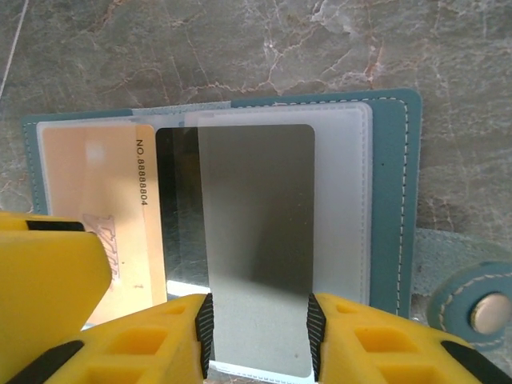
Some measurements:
forward gap from fingertips along the gripper's pointing direction to the gold VIP card at 98,166 ... 4.4 centimetres
Aim at the gold VIP card at 98,166 image vertical direction ... up
TCP lateral offset to the gold VIP card at 98,166 ... left by 6.3 centimetres
